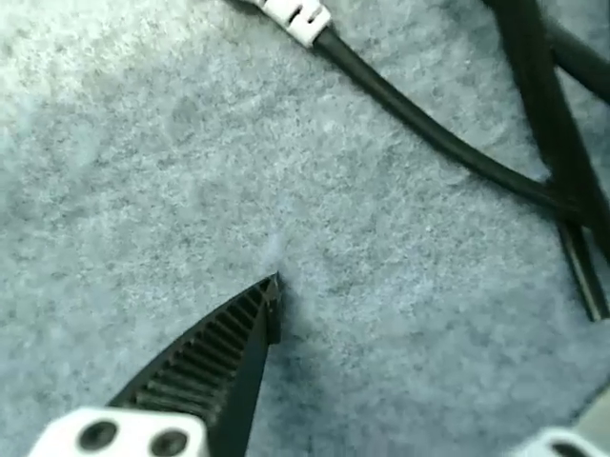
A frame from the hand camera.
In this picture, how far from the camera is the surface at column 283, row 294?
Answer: 0.118m
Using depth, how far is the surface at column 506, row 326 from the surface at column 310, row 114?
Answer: 0.075m
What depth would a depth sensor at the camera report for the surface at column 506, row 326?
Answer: 0.113m
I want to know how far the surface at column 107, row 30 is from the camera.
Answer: 0.110m
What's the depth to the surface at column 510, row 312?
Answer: 0.112m
